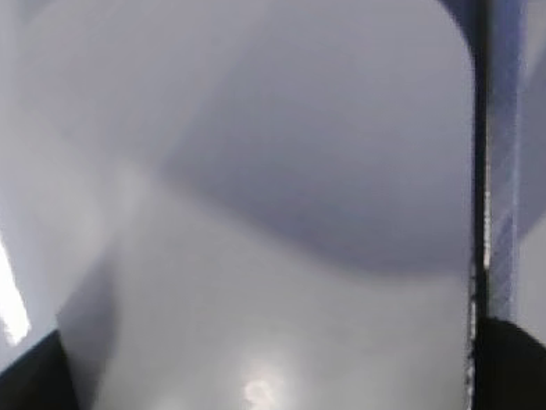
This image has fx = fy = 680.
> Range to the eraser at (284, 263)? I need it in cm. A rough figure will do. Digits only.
9
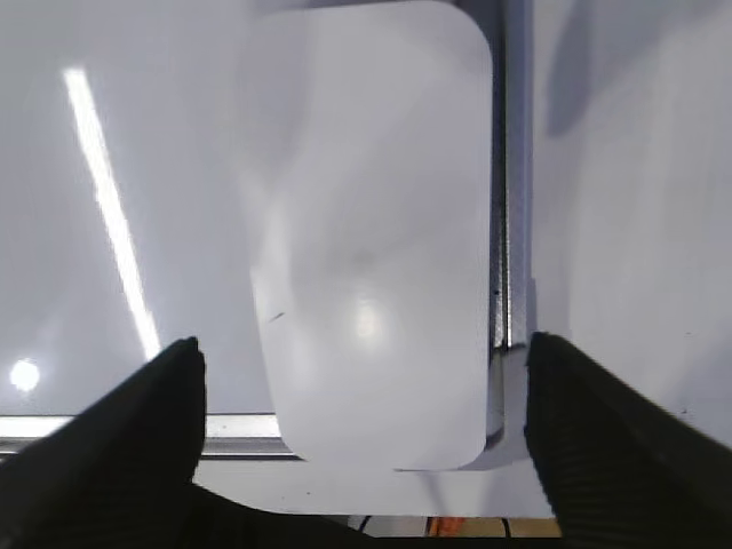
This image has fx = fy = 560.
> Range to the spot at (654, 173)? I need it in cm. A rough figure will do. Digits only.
16
